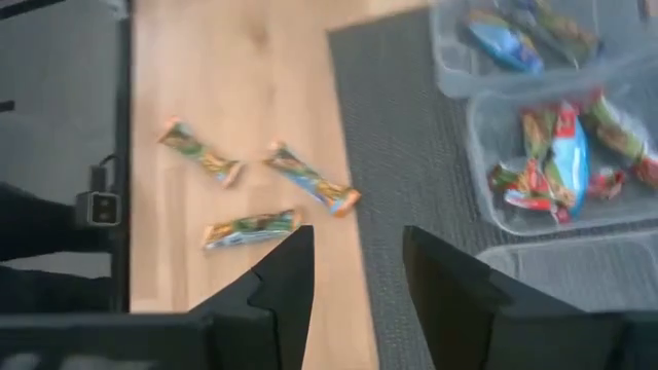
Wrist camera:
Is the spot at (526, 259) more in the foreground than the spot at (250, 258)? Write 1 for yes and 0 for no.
1
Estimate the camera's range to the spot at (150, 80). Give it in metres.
about 0.508 metres
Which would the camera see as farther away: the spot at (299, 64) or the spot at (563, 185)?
the spot at (299, 64)
